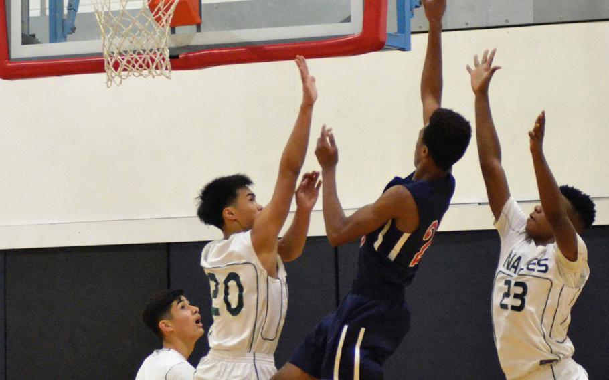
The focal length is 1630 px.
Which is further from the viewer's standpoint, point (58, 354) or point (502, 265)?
point (58, 354)

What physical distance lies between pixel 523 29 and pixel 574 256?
4.77 m

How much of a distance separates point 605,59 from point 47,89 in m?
4.62

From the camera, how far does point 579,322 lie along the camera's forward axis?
1142 cm

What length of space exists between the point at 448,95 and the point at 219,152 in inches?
75.5

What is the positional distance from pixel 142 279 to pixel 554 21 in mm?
3760

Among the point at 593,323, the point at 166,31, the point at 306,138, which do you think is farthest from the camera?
the point at 593,323

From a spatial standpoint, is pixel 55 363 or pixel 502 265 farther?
pixel 55 363

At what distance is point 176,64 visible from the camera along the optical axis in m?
8.74

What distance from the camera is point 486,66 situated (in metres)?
8.26

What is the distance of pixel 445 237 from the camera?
11.9 m

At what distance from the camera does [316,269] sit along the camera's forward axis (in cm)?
1220

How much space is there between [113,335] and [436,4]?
18.2ft

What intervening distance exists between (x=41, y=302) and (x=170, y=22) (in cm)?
480

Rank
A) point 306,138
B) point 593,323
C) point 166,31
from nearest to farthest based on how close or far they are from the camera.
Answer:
1. point 306,138
2. point 166,31
3. point 593,323

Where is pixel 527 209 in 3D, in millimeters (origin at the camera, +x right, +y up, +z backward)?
(1599, -141, -11648)

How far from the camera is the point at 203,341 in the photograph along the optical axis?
1245cm

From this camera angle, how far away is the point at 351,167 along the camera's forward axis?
12461 millimetres

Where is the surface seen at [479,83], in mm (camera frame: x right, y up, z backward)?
(876, 531, -8141)

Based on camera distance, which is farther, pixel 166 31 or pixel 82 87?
pixel 82 87

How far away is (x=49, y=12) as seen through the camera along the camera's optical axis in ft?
30.9

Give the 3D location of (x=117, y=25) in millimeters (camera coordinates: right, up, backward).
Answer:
(-1020, 896, -8867)

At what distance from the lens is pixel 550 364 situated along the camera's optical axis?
7961 millimetres
